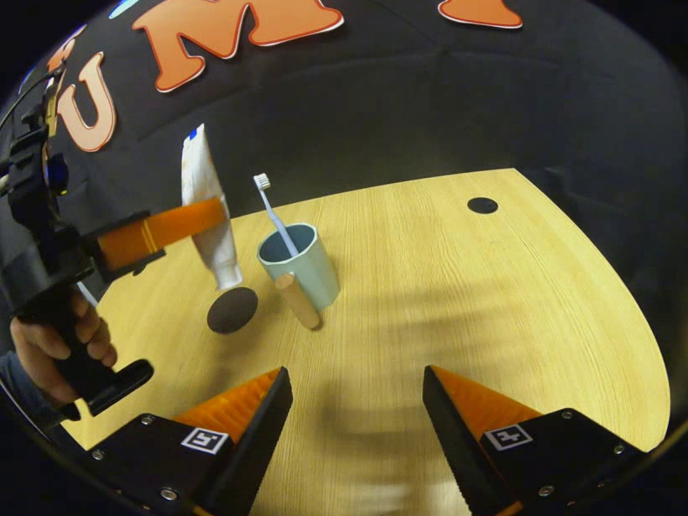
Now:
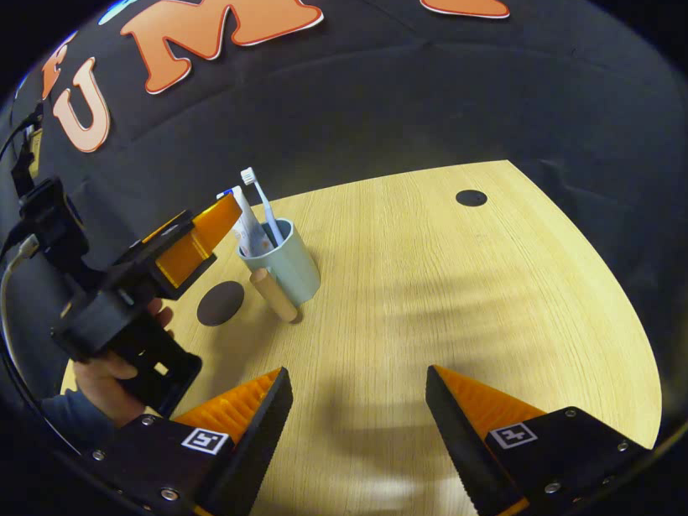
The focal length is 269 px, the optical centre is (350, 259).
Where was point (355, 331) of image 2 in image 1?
[378, 337]
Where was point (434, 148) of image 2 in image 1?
[445, 155]
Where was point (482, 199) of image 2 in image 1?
[492, 206]
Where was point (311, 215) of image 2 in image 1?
[326, 220]
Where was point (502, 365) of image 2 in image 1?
[516, 366]
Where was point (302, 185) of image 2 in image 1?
[317, 190]
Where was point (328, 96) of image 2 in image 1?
[344, 101]
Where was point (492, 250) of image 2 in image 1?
[507, 256]
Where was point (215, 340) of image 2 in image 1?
[230, 348]
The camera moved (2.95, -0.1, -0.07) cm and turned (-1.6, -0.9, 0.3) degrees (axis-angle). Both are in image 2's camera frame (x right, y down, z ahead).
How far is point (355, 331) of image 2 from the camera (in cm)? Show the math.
In image 1: (378, 337)
Lens distortion: too large to triangulate
Depth: about 27.6 cm
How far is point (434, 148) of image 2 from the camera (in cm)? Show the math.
In image 1: (445, 155)
Lens distortion: too large to triangulate
Depth: about 44.1 cm
